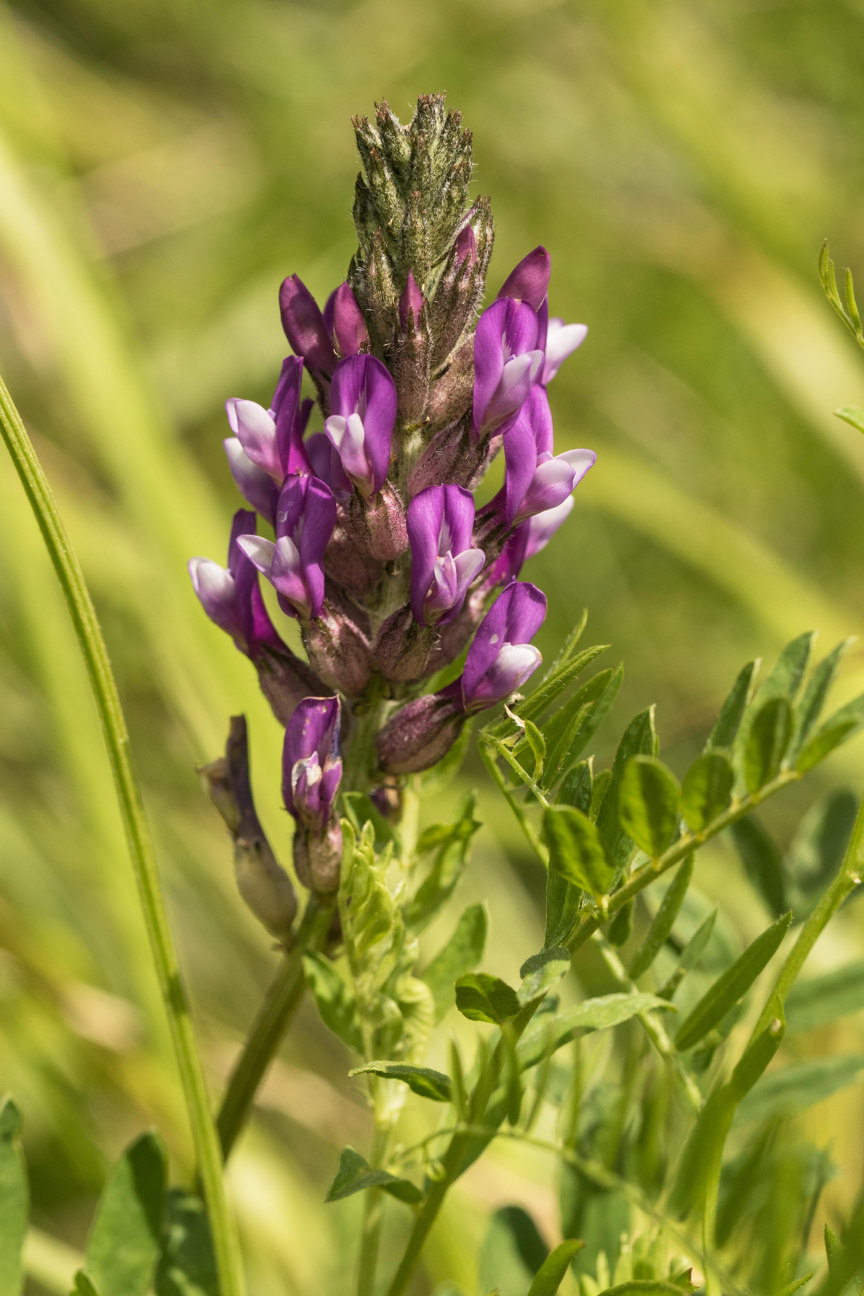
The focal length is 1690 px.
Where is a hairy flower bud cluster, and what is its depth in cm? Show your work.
Location: (397, 483)
Edge pixels: (325, 892), (442, 101)
Size in pixels = sqrt((442 - 325)^2 + (892 - 101)^2) = 800 px
Physical size ≈ 6.6 cm
Depth = focal length * physical size / size in pixels = 1690 * 6.6 / 800 = 13.9 cm
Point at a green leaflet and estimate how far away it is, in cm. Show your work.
Location: (580, 1021)
Edge pixels: (516, 1047), (657, 996)
Size in pixels = sqrt((657 - 516)^2 + (1047 - 996)^2) = 150 px
Physical size ≈ 1.1 cm
Depth = focal length * physical size / size in pixels = 1690 * 1.1 / 150 = 12.4 cm
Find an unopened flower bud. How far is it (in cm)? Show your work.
Location: (250, 835)
Edge pixels: (232, 718), (281, 938)
Size in pixels = sqrt((281 - 232)^2 + (938 - 718)^2) = 225 px
Physical size ≈ 2.0 cm
Depth = focal length * physical size / size in pixels = 1690 * 2.0 / 225 = 15.0 cm
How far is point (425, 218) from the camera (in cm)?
13.6
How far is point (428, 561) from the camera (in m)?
0.135
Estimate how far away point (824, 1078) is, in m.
0.150
